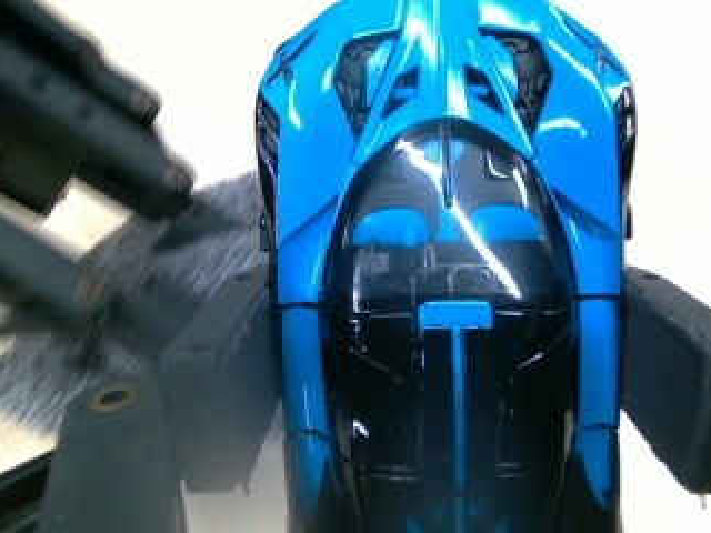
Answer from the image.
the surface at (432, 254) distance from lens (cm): 7.0
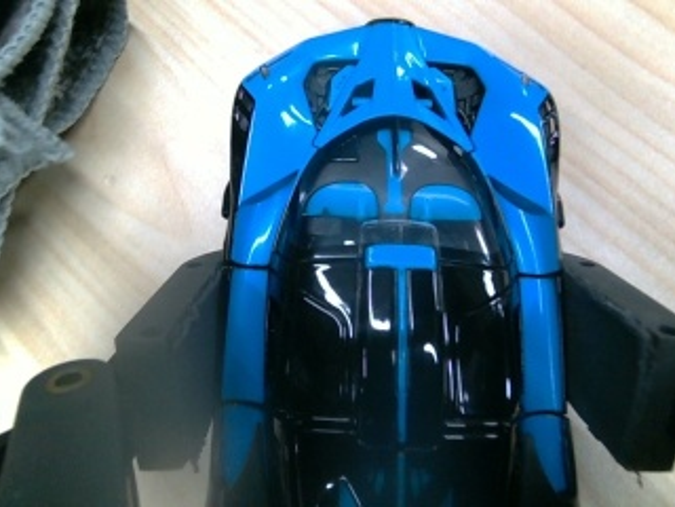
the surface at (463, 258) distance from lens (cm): 7.2
